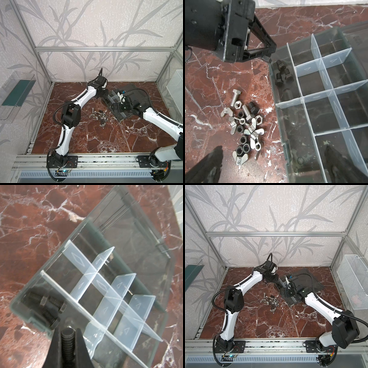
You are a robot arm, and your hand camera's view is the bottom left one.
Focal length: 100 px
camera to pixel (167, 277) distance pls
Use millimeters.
It's about 383mm away.
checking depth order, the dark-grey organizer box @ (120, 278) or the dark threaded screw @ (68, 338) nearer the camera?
The dark threaded screw is the nearer one.
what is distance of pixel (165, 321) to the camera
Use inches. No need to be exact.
It's 12in away.
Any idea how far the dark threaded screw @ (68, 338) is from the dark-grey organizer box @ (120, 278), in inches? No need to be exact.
Roughly 8in in a straight line.
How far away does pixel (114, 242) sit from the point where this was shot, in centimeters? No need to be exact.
Somewhere near 30cm.
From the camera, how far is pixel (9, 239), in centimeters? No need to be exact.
Around 17cm.
